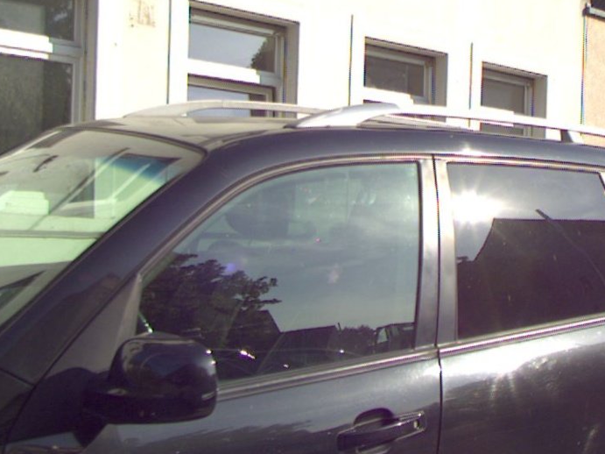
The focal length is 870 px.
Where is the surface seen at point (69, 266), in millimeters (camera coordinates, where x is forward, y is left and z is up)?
(1725, 452, -72)

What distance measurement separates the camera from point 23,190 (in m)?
2.28

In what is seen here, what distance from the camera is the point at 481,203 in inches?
92.8

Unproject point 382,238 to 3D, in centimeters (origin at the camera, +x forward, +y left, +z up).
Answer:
(218, -20, -3)

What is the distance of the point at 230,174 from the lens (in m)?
1.92

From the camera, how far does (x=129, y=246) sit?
178 cm

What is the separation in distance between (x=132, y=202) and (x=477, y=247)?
2.98ft

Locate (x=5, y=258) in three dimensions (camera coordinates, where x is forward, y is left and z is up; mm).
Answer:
(1954, 651, -69)

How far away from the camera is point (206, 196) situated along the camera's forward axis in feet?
6.11

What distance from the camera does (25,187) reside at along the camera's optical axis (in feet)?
8.11

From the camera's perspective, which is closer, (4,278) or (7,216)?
(4,278)

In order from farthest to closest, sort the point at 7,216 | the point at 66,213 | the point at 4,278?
the point at 7,216 > the point at 66,213 > the point at 4,278

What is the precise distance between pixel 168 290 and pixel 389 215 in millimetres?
1391

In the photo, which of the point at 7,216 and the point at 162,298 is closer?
the point at 7,216

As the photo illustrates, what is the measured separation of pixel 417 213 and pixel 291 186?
41 cm

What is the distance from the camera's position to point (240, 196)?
191 centimetres

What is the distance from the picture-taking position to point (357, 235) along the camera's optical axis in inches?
82.7

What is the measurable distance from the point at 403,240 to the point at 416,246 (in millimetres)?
37

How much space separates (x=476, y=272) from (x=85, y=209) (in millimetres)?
1087

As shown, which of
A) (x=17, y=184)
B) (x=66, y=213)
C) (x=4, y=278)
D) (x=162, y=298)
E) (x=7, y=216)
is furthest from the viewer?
(x=162, y=298)

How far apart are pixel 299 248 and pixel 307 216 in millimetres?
75

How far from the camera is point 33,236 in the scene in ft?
6.30

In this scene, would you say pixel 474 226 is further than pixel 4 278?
Yes
